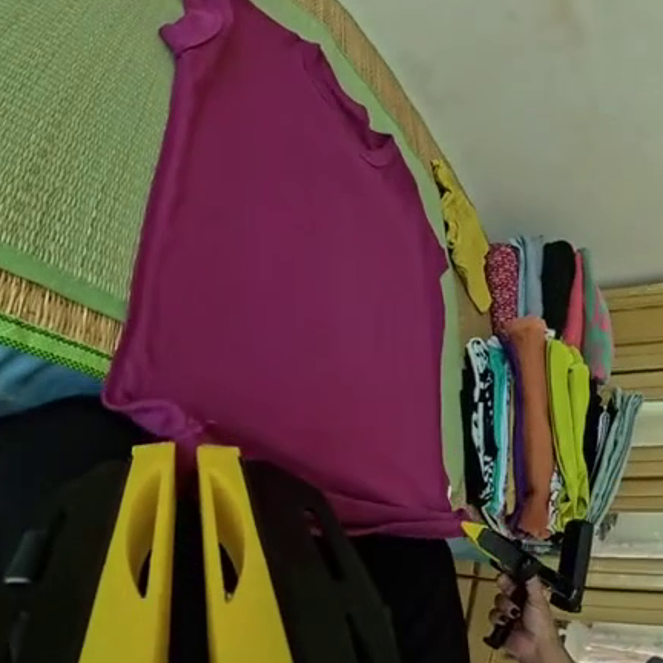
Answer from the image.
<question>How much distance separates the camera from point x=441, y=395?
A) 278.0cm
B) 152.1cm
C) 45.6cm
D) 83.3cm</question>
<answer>D</answer>
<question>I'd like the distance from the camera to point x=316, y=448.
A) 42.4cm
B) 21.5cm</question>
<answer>A</answer>
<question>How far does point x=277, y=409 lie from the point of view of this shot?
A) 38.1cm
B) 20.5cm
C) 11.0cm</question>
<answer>A</answer>
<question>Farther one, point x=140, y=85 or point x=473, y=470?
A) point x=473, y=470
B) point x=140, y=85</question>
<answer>A</answer>
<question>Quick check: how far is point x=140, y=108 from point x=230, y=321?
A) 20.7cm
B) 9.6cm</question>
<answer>A</answer>
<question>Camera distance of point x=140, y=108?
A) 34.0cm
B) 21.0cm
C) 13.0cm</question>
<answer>A</answer>
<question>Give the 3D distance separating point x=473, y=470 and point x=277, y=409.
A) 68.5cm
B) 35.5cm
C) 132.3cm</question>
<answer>A</answer>
